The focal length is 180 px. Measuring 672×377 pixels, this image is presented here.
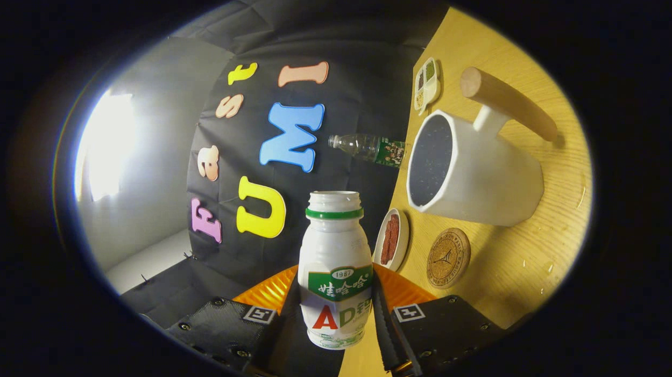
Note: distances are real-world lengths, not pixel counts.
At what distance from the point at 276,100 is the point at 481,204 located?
93.9cm

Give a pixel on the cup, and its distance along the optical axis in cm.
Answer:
[473,172], 5.7 cm

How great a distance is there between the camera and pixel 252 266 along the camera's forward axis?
824mm

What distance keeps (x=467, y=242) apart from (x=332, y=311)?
11.9cm

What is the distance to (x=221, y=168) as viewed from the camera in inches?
33.42

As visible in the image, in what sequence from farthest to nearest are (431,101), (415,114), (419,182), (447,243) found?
(415,114)
(431,101)
(447,243)
(419,182)

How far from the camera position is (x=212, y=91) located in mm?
845

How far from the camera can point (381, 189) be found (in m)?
0.691

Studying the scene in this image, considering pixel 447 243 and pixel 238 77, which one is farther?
pixel 238 77

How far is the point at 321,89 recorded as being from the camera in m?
0.709

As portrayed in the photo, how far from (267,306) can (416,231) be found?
0.751ft

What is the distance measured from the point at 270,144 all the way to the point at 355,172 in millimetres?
429

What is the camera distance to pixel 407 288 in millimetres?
88

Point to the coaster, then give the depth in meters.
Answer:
(447, 258), 0.124 meters

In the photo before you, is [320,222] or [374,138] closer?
[320,222]

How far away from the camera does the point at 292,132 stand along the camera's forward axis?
752 mm

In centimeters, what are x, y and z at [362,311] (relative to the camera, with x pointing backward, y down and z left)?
(-9.7, 10.3, -1.9)

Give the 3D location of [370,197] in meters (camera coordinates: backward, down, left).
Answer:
(-0.703, 0.043, -0.141)

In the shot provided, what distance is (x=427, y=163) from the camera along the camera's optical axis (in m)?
0.100
